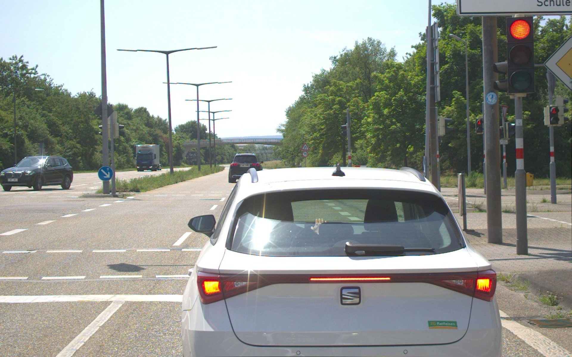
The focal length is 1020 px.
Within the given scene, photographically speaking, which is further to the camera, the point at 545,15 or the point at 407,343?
the point at 545,15

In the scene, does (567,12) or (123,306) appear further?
(567,12)

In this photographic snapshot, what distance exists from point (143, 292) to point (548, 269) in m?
5.40

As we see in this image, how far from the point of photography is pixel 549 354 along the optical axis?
7696 mm

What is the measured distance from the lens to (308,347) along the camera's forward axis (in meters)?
4.71

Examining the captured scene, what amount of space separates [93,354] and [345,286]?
142 inches

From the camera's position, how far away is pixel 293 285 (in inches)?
188

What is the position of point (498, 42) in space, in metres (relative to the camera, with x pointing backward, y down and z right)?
(-60.56, -7.78, 12.75)

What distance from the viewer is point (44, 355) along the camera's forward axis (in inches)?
307

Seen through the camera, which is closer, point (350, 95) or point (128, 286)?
point (128, 286)

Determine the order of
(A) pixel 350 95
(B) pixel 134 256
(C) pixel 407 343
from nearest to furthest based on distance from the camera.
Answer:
(C) pixel 407 343
(B) pixel 134 256
(A) pixel 350 95

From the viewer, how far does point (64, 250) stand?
54.8 feet

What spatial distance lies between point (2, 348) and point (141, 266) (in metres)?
6.00

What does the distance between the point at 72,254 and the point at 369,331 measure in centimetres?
1174

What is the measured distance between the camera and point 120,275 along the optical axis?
1303 centimetres

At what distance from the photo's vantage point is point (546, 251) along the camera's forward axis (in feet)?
52.2

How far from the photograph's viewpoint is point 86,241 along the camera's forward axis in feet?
60.3

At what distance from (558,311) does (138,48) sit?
62.1 meters

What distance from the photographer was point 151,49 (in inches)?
2757

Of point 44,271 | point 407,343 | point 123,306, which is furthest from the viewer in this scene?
point 44,271

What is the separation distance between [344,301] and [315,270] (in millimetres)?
196

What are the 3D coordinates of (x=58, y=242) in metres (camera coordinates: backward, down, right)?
(-18.27, 1.19, -4.03)

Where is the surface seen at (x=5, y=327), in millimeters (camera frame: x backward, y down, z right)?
(-9125, 1358, -2487)
